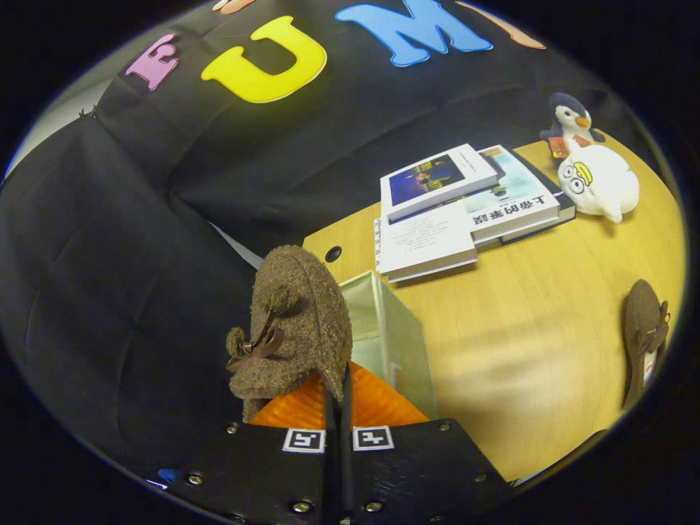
please estimate depth for the brown fuzzy shoe at x=291, y=328
[inches] Roughly is fine. 5 inches
Depth estimate for the pale open storage box at x=393, y=335, please. [inches] Roughly is fine. 9 inches
What's the as-the-crow-flies distance from the pale open storage box at x=393, y=335 to the brown fuzzy shoe at x=291, y=328? [inches] Roughly is fine. 5 inches
In this picture, how far from the camera is the surface at x=469, y=178? [inches] Roughly is fine. 14 inches
How far off is the surface at x=286, y=239 from whoever took this picture? [inches] Roughly is fine. 35 inches
Is the camera more than 7.5 inches away from the surface at x=533, y=249? (yes/no) Yes
